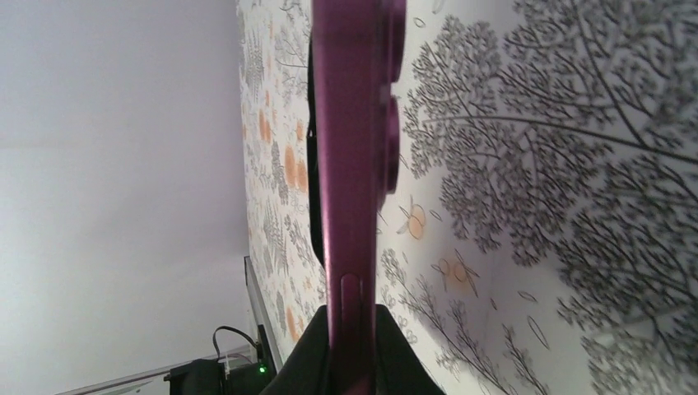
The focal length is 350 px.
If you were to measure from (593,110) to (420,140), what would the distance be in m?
0.067

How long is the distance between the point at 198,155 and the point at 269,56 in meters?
0.388

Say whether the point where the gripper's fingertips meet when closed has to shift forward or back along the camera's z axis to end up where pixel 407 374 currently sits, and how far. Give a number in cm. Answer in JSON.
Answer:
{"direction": "back", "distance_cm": 3.6}

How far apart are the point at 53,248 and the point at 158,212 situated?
19.1 cm

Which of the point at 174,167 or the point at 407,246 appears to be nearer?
the point at 407,246

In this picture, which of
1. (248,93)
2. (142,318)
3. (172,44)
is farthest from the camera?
(142,318)

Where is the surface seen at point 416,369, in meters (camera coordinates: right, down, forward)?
(0.011, 0.029, 0.061)

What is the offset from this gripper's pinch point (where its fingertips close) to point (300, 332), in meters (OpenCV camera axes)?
(-0.057, 0.109, 0.288)

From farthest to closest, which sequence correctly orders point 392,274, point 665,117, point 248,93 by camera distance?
1. point 248,93
2. point 392,274
3. point 665,117

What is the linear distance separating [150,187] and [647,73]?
0.762 meters

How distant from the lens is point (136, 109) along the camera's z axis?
62.2 centimetres

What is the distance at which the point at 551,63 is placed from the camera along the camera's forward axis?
0.086 meters

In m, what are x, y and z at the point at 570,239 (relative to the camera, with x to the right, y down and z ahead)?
(0.054, 0.010, 0.086)

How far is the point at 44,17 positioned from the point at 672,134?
0.746 meters

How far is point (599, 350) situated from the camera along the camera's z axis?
82mm

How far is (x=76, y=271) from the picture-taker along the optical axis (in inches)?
27.25

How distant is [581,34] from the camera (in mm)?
79

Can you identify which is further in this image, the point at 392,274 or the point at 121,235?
the point at 121,235

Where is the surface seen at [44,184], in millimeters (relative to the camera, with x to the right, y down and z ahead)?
(-537, -28, 614)

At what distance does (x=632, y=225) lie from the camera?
7.3 centimetres

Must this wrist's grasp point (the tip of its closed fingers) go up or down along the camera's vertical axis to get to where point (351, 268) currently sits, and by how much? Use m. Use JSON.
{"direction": "up", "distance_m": 0.023}

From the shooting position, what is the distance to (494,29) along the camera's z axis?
10.1cm

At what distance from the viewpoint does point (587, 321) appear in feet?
0.276

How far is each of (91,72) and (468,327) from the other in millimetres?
700

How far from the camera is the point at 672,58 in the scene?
0.064 meters

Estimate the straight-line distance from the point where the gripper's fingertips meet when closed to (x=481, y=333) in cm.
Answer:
5.0

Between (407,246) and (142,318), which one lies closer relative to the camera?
(407,246)
